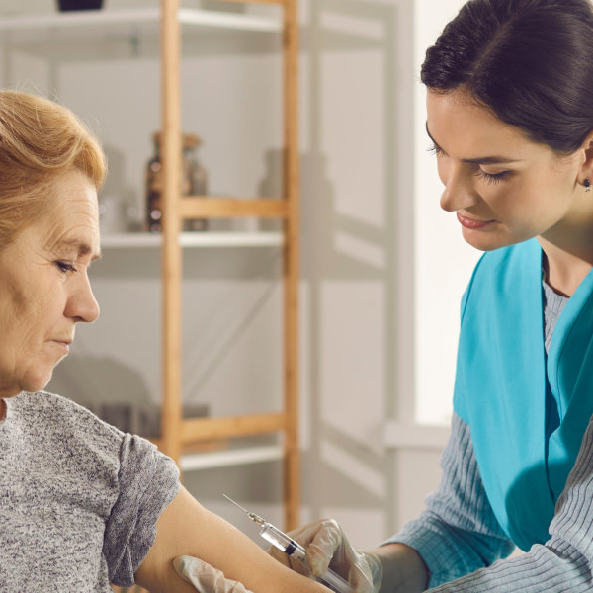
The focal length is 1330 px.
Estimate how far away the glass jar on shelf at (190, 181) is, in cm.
275.4
